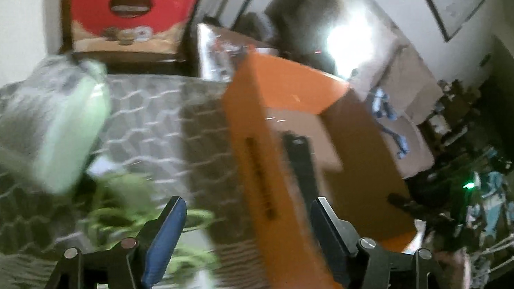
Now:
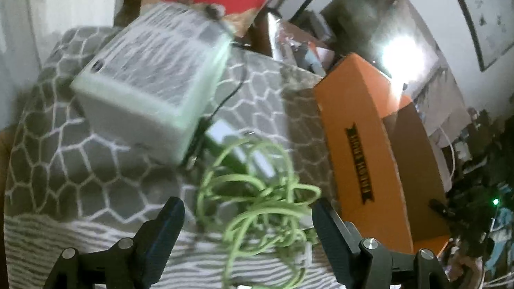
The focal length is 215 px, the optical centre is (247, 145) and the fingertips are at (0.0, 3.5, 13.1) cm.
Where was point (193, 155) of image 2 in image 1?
[84, 192]
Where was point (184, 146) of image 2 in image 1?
[61, 188]
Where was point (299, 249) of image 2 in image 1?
[190, 276]
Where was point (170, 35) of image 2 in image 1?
[37, 94]
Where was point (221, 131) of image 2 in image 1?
[102, 167]
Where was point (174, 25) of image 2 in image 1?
[44, 82]
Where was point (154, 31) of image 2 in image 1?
[28, 93]
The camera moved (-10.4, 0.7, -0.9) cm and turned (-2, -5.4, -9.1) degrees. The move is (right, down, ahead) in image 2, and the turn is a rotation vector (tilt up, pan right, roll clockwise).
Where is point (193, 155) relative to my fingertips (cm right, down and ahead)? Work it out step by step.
Match in image 1: (84, 192)
Lens distortion: too large to triangulate
Depth by eye ~ 18.7 cm
Right of the camera = (x - centre x) * depth / focal length = (193 - 247) * 18.7 / 215 = -4.7 cm
Down from the camera = (y - centre y) * depth / focal length = (155 - 145) * 18.7 / 215 = 0.9 cm
Offset = (right, down, depth) - fingertips = (-4.7, 0.9, 18.7) - (0.0, 3.5, 13.1) = (-4.7, -2.6, 5.6) cm
Would closing now pinch that exact spot? no
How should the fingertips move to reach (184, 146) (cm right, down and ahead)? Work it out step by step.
Match in image 1: (61, 188)
Lens distortion: too large to triangulate
Depth by eye ~ 15.8 cm
Right of the camera ~ -4.8 cm
Down from the camera ~ 0.1 cm
Offset = (right, down, depth) - fingertips = (-4.8, 0.1, 15.8) - (0.0, 3.5, 13.1) = (-4.8, -3.4, 2.7) cm
Would closing now pinch that exact spot? no
